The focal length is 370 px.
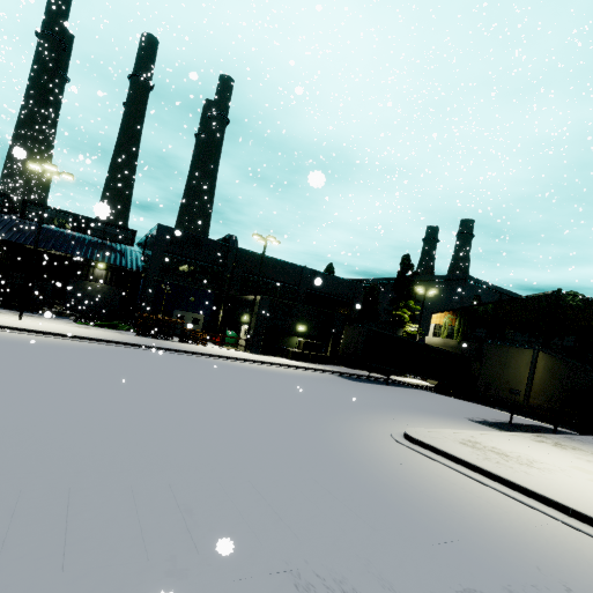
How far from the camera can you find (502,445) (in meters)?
12.6

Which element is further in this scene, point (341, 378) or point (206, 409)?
point (341, 378)

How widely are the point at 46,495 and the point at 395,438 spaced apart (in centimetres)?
955

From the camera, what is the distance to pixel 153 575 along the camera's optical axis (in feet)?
12.3

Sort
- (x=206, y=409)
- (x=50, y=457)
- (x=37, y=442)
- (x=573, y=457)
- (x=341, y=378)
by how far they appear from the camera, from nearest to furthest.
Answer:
(x=50, y=457) < (x=37, y=442) < (x=206, y=409) < (x=573, y=457) < (x=341, y=378)

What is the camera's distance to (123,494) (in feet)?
17.3

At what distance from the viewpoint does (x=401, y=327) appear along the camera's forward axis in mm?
42230

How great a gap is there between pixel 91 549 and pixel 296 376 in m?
19.9

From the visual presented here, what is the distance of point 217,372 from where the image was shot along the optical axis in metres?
18.8

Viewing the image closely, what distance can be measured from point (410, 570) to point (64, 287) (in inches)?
1635

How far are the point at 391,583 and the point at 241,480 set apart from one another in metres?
3.06

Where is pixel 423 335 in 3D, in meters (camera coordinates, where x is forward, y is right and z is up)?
(61.18, 21.17, -6.78)

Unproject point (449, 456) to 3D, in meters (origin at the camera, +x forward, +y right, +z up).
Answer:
(10.16, 4.31, -4.54)

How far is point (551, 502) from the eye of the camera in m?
7.84

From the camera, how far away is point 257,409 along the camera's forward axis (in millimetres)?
12254

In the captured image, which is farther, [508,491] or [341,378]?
[341,378]

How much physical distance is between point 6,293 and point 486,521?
1546 inches

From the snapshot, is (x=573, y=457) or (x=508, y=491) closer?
(x=508, y=491)

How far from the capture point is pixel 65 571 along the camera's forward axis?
140 inches

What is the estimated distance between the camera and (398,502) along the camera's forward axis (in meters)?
6.82

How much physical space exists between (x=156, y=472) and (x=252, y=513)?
6.39ft

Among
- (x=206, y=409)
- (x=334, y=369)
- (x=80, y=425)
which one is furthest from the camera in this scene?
(x=334, y=369)

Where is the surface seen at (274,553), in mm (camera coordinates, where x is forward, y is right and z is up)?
(4508, -279, -3281)
